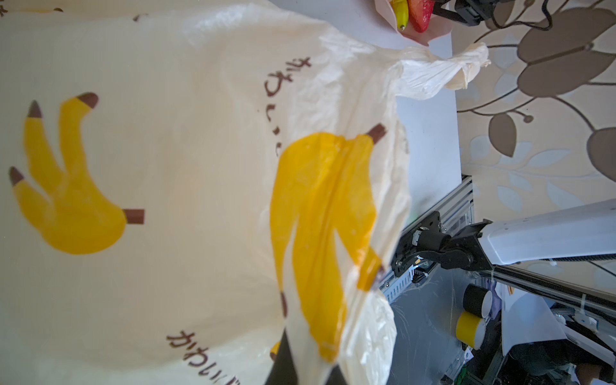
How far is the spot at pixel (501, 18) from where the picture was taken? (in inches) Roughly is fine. 20 in
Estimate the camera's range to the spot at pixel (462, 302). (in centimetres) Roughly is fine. 68 cm
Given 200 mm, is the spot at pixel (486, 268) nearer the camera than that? no
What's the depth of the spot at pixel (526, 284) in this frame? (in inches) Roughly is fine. 24 in
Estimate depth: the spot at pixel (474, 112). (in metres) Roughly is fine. 0.60 m
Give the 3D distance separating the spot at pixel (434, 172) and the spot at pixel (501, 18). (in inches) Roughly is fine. 14 in
